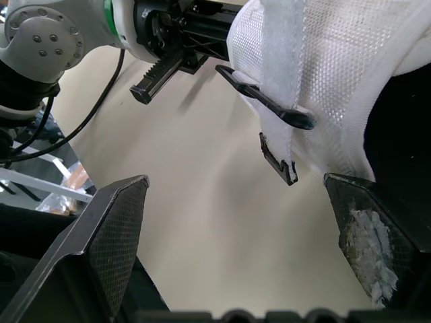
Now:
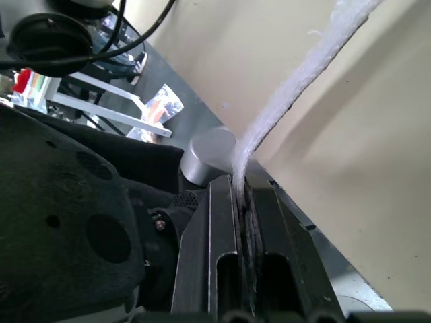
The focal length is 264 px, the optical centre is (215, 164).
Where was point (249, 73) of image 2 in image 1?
hidden
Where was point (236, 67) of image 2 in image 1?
hidden
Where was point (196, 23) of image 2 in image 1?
[107, 140]
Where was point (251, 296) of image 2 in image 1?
on the gripper
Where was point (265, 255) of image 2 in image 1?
on the gripper
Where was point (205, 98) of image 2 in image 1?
hidden
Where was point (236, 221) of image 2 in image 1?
on the gripper
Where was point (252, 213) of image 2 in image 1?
on the gripper
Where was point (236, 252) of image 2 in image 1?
on the gripper
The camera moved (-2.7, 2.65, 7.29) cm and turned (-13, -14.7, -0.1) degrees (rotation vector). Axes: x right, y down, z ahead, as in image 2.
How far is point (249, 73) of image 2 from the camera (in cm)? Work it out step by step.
Same point in image 1: hidden, so can't triangulate
Depth by eye ≈ 16.0 cm
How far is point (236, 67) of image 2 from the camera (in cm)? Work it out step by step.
Same point in image 1: hidden, so can't triangulate
Depth by eye ≈ 17.1 cm
